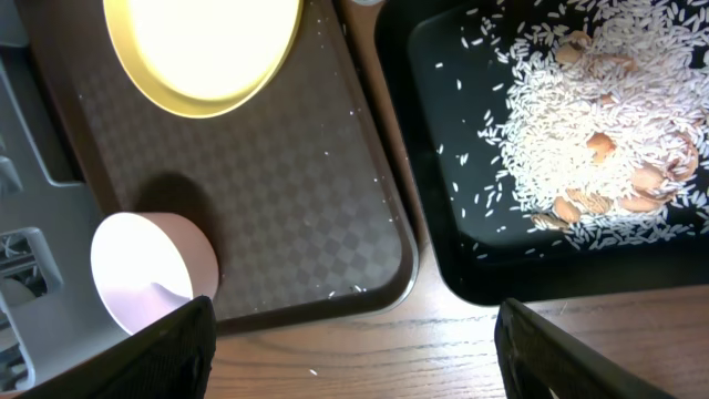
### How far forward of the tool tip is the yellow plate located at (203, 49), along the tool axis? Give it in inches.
9.5 inches

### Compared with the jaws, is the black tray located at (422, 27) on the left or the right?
right

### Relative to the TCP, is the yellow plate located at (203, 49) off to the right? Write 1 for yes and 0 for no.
0

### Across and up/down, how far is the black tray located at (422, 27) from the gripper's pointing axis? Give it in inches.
right by 1.7 inches and up by 3.0 inches

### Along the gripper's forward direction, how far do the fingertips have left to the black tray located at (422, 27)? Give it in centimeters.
18.1 centimeters

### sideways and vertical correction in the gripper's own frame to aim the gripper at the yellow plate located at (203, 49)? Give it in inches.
left by 4.8 inches and up by 2.4 inches

